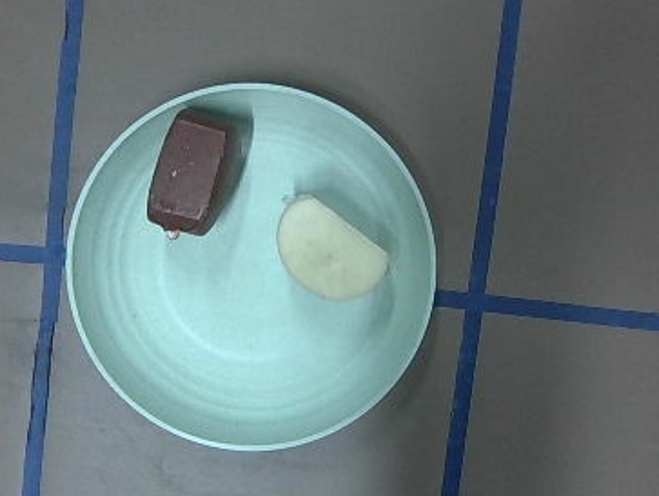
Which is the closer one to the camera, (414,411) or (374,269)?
(374,269)

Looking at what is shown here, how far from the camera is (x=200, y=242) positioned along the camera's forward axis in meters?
0.475

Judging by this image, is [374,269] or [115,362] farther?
[115,362]

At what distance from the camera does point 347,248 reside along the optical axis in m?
0.437

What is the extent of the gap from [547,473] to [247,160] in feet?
0.817

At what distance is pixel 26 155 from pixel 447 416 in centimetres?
28.3

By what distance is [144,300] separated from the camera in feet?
1.568

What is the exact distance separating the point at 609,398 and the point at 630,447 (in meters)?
0.032

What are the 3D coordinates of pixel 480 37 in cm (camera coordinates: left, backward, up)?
(-8.4, -46.5, 11.8)

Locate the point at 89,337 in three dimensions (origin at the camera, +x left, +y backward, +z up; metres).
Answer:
(0.130, -0.460, -0.048)

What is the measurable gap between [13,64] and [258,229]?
0.166 meters

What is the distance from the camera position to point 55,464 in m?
0.494

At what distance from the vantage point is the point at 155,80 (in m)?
0.470

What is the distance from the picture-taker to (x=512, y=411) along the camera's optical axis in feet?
1.597

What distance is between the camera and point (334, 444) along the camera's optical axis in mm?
490

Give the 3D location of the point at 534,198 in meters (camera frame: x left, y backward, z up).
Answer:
(-0.116, -0.474, 0.028)

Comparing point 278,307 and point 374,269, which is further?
point 278,307

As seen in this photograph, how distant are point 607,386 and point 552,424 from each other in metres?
0.038

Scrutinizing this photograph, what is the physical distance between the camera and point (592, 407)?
1.594ft

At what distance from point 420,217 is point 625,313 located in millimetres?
134

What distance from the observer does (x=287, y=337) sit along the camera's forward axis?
480 millimetres
